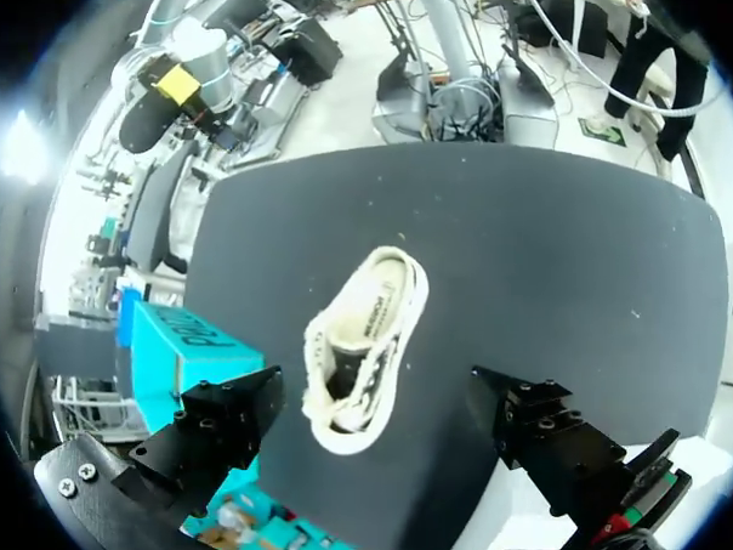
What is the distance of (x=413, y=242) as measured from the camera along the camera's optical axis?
319mm

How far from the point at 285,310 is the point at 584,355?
0.419 m

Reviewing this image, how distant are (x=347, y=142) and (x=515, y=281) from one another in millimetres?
1410

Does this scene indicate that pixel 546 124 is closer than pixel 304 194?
No

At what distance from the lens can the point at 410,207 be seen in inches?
12.97

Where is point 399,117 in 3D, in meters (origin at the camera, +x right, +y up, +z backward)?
(0.134, 0.663, -0.925)

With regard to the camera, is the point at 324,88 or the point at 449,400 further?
the point at 324,88

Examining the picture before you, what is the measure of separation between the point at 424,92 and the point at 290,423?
3.941ft

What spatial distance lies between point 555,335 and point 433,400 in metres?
0.159

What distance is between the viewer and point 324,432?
0.831ft

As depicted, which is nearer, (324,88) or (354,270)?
(354,270)

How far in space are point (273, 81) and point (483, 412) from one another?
7.453 feet

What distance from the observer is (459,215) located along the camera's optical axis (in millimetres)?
298

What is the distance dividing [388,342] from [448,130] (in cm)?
105.1

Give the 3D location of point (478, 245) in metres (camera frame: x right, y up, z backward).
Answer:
(0.131, 0.035, -0.280)

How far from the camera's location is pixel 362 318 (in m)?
0.294

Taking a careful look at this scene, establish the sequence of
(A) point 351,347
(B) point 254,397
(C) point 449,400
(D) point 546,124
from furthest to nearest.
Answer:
1. (D) point 546,124
2. (C) point 449,400
3. (A) point 351,347
4. (B) point 254,397

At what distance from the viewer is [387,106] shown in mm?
934

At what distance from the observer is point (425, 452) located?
0.256 metres

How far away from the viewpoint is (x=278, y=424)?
14.19 inches

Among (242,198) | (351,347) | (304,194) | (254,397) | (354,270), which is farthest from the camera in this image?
(242,198)

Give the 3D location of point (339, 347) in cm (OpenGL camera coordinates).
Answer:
(-2.6, -6.8, -23.5)

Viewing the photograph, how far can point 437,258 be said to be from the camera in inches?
11.84
